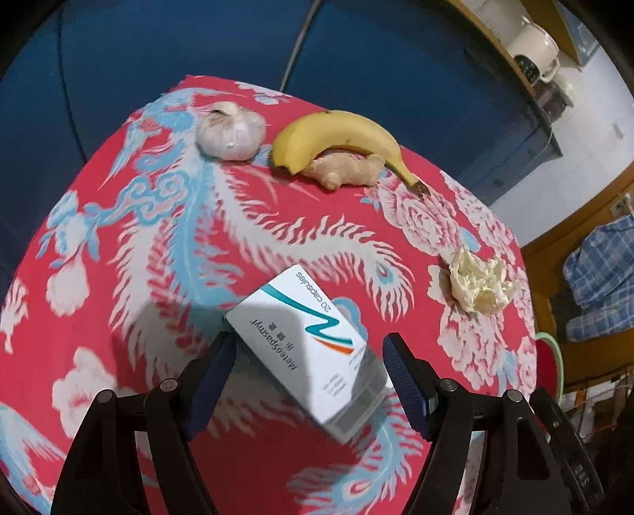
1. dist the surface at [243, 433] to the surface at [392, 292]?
13.5 cm
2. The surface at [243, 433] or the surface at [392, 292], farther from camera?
The surface at [392, 292]
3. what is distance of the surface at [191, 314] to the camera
12.0 cm
